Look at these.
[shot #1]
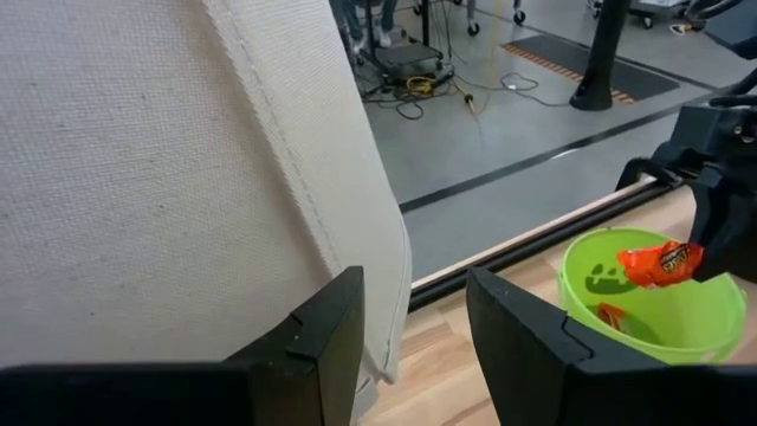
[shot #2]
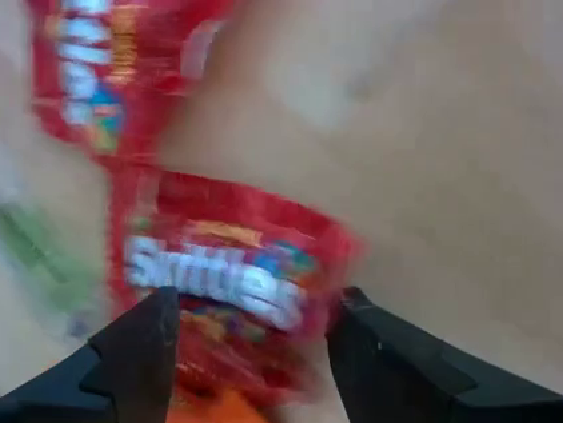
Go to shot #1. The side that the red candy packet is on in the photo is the right.
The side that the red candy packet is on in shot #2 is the left.
